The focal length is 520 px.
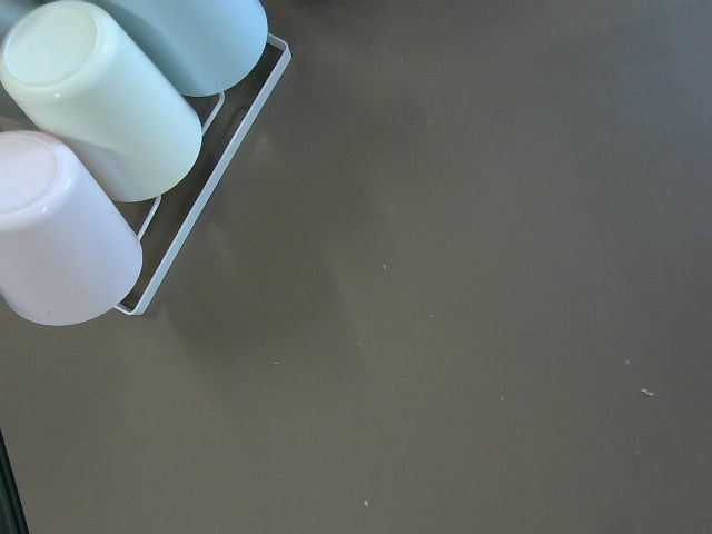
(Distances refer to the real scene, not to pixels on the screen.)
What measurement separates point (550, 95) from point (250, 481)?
1.154 ft

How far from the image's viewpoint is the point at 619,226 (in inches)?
14.46

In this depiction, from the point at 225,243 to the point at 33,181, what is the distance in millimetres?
160

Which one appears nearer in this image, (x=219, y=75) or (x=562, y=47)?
(x=219, y=75)

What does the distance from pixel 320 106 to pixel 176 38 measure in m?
0.141

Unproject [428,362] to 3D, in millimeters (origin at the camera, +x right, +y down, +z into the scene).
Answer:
(51, 65, 365)

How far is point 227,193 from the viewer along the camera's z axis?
0.386m

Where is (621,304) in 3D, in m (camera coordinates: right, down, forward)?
(0.185, 0.024, 0.362)

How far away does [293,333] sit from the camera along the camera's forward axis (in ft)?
1.221

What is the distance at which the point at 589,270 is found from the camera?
365 millimetres

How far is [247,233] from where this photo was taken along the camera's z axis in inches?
15.03

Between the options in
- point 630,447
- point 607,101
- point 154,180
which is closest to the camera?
point 154,180

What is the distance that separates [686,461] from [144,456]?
14.83 inches

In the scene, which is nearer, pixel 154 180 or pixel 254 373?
pixel 154 180

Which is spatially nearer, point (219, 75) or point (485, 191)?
point (219, 75)

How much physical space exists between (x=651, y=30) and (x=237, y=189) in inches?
12.92

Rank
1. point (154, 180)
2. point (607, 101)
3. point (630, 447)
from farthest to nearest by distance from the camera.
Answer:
1. point (607, 101)
2. point (630, 447)
3. point (154, 180)

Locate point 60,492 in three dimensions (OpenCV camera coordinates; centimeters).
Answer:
(-21.3, 16.0, 37.0)

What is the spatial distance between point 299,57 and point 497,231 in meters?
0.199

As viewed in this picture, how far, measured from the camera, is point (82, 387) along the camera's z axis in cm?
37.7

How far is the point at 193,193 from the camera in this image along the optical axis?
1.262ft

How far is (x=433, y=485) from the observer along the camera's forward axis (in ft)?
1.171

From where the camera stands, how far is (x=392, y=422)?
0.362 m
